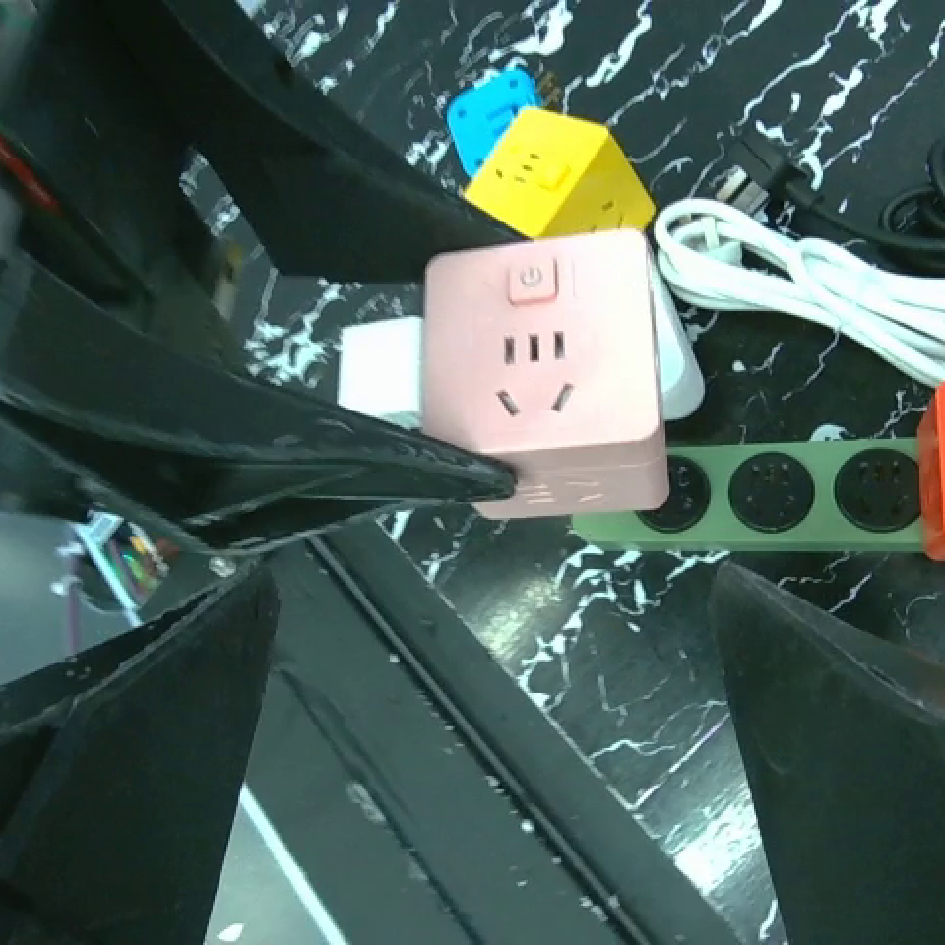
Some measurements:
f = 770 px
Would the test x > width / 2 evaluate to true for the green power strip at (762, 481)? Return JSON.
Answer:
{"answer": "yes"}
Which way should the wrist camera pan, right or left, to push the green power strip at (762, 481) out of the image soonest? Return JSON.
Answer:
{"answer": "left"}
